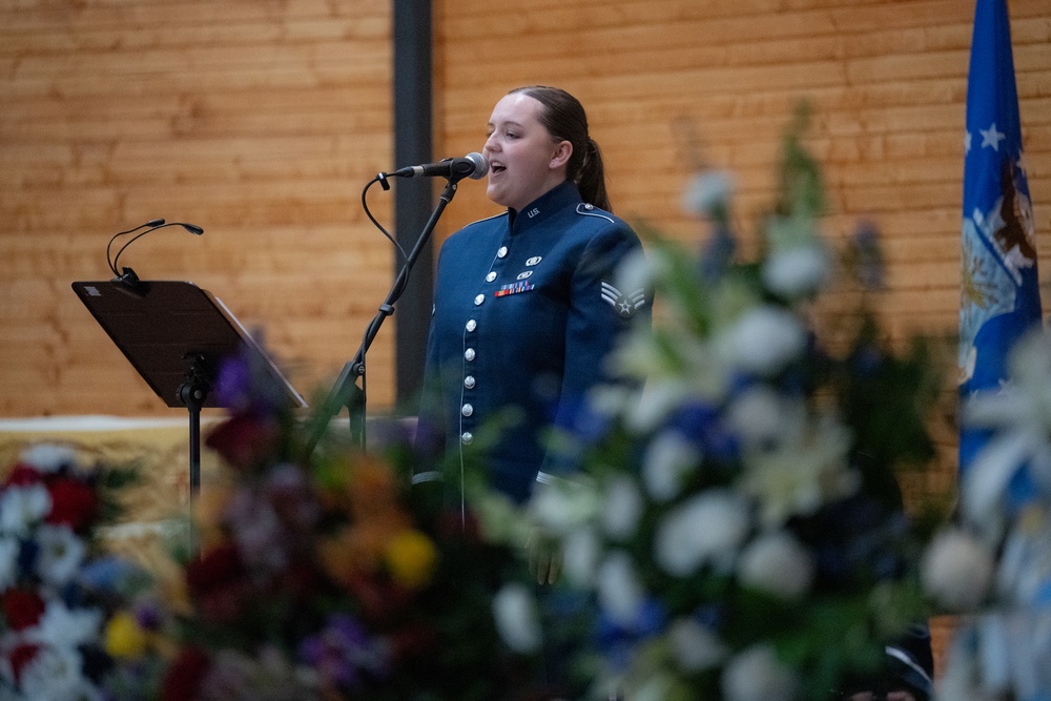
[INFO] the microphone physical width (m): 0.04
[INFO] the microphone real-world length (m): 0.20
[INFO] nearer item, the white flower at (800, 472) vs the blue dress uniform jacket: white flower
